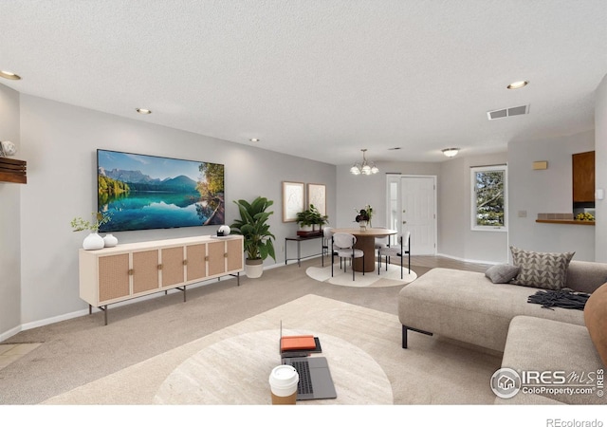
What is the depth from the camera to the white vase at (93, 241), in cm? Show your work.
Edges: (82, 242), (104, 242)
Actual size parallel to the image plane: about 24.2 cm
Size in pixels = 104 - 82 = 22 px
Focal length: about 280 px
Depth = focal length * actual size / size in pixels = 280 * 24.2 / 22 = 308.0 cm
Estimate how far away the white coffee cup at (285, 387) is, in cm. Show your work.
Edges: (283, 364), (283, 404)
Actual size parallel to the image plane: about 15.3 cm
Size in pixels = 404 - 364 = 40 px
Depth = focal length * actual size / size in pixels = 280 * 15.3 / 40 = 107.1 cm
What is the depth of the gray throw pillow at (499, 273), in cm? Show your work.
Edges: (484, 272), (518, 272)
Actual size parallel to the image plane: about 30.2 cm
Size in pixels = 518 - 484 = 34 px
Depth = focal length * actual size / size in pixels = 280 * 30.2 / 34 = 248.7 cm
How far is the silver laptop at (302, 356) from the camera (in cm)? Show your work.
Edges: (280, 321), (310, 400)
Actual size parallel to the image plane: about 39.1 cm
Size in pixels = sqrt((310 - 280)^2 + (400 - 321)^2) = 85 px
Depth = focal length * actual size / size in pixels = 280 * 39.1 / 85 = 128.8 cm
